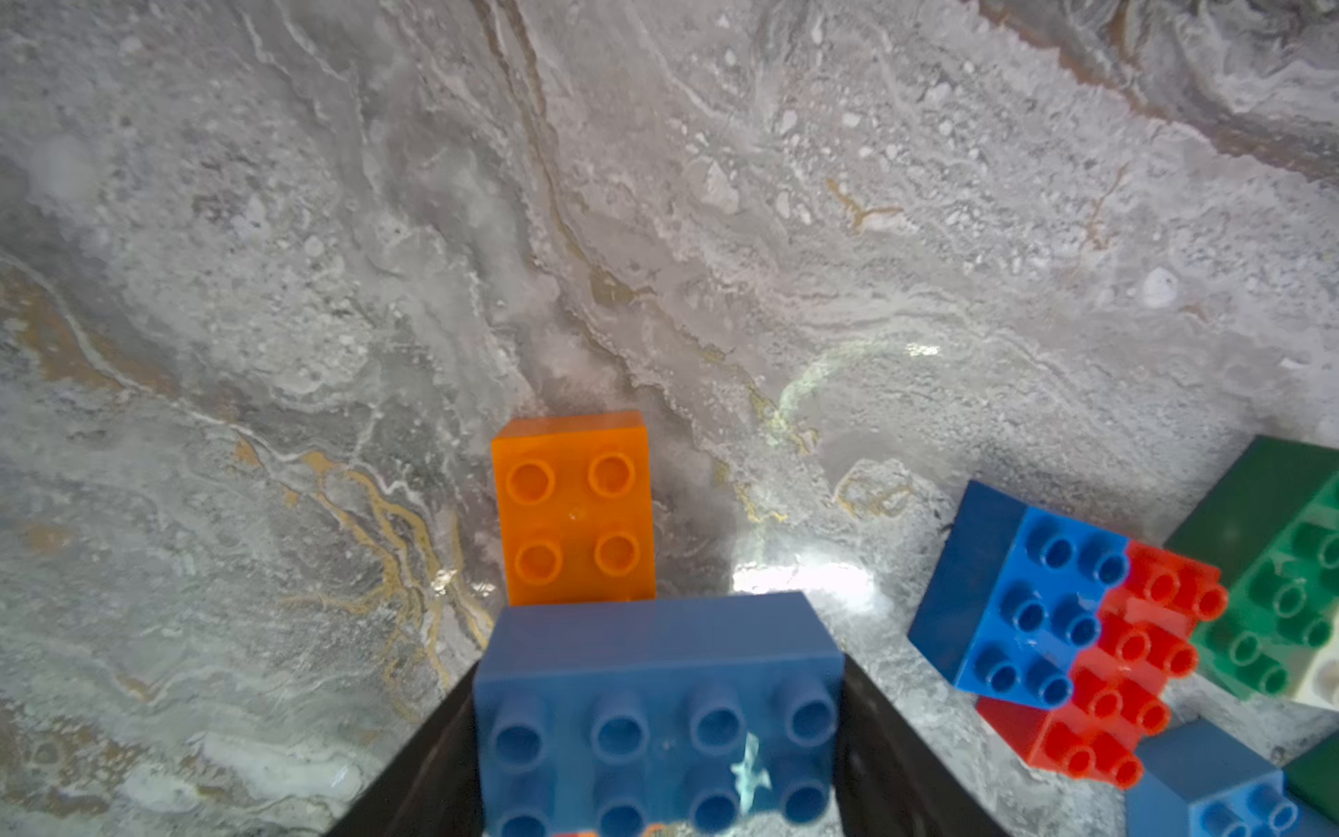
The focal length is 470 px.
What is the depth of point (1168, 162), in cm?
12.2
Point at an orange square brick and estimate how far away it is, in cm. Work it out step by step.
Pixel: (569, 466)
Edges: (499, 515), (650, 504)
Span in pixels = √((650 − 499)² + (515 − 504)²) = 151 px
True span ≈ 3.1 cm
Depth = focal length × true span ÷ span in pixels = 470 × 3.1 ÷ 151 = 9.6 cm
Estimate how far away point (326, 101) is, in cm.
9.7
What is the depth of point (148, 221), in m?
0.10
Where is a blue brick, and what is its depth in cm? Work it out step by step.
Pixel: (639, 702)
Edges: (478, 726), (837, 708)
Span in pixels = √((837 − 478)² + (726 − 708)²) = 359 px
True span ≈ 6.1 cm
Depth = focal length × true span ÷ span in pixels = 470 × 6.1 ÷ 359 = 8.0 cm
